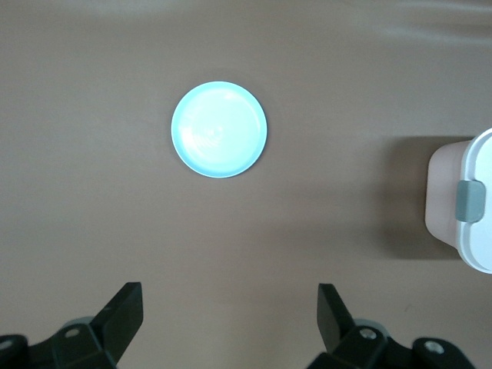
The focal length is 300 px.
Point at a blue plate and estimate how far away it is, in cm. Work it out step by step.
Position in the image: (219, 121)
Edges: (185, 95), (253, 163)
Size in pixels = √((253 - 185)² + (163 - 95)²) = 96 px
True size ≈ 18.5 cm
Distance from the camera = focal length · true size / size in pixels = 300 · 18.5 / 96 = 57.8 cm
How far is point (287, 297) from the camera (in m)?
0.630
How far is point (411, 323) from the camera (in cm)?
63.9
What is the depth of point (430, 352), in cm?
9.4
